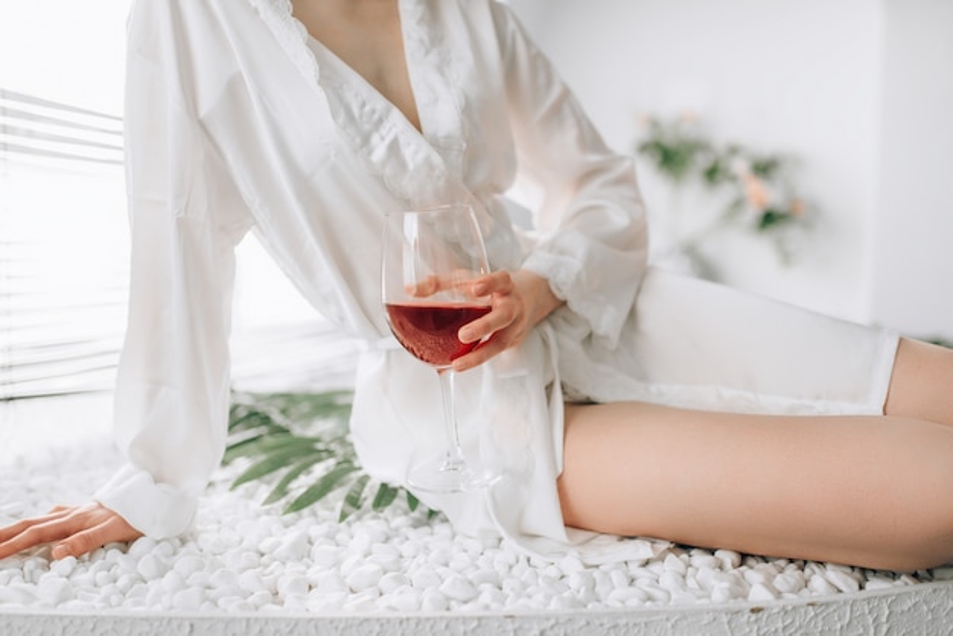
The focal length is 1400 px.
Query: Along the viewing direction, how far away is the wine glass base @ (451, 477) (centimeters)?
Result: About 107.9 cm.
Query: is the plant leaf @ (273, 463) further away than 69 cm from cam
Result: yes
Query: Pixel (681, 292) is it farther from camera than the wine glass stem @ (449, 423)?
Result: yes
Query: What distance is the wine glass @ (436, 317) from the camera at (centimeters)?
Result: I'd estimate 100.2 cm.
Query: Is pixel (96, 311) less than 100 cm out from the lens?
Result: no
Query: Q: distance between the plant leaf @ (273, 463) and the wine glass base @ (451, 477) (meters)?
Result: It's about 0.392 m.
